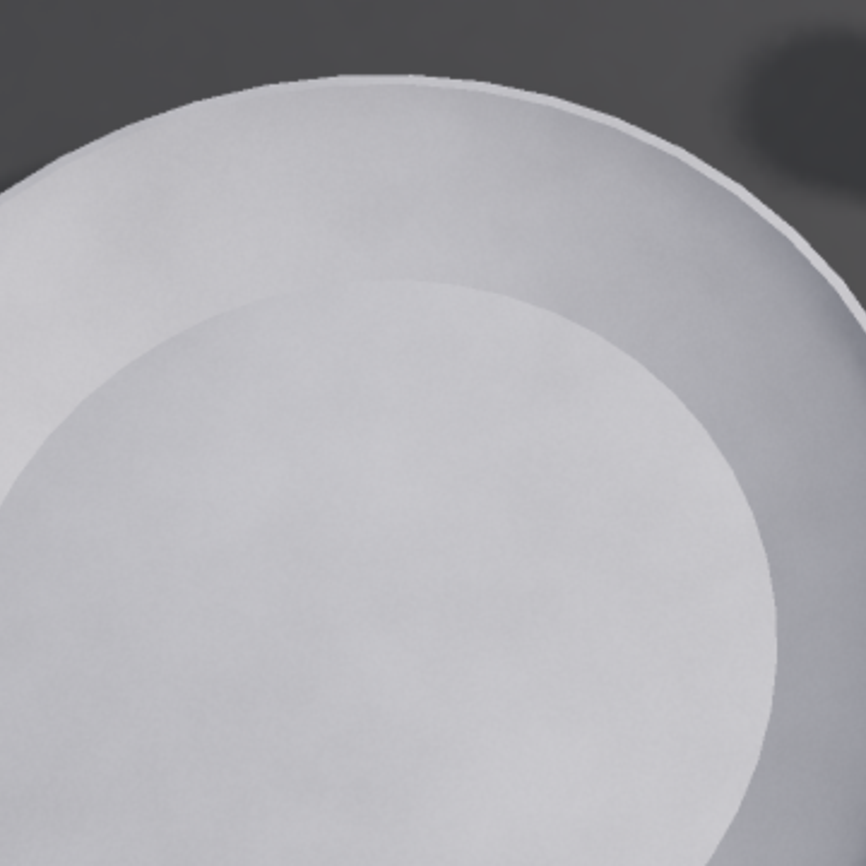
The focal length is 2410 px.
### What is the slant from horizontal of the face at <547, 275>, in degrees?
36

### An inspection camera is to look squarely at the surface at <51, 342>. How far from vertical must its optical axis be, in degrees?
37

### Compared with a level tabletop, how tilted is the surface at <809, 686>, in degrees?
36

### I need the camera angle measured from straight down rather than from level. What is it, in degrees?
27

